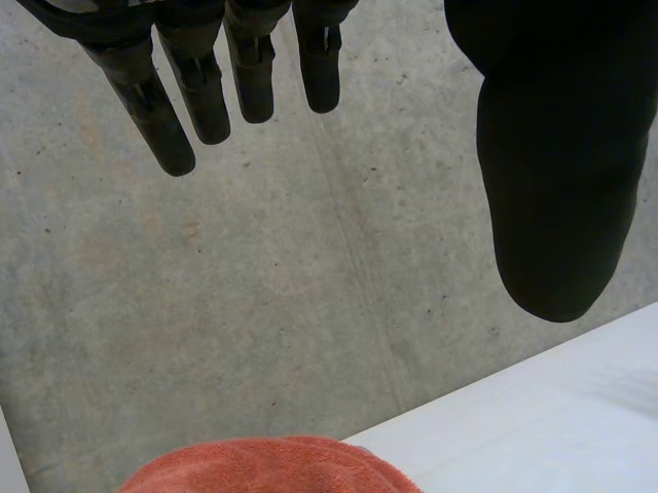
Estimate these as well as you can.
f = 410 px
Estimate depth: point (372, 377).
69.9 centimeters
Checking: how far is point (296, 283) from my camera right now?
67.5 centimeters
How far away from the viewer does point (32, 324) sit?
58.6 centimeters
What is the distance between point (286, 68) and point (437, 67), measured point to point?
28.3 centimeters
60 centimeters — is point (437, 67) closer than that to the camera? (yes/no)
no
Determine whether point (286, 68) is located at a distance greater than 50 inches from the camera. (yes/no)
no
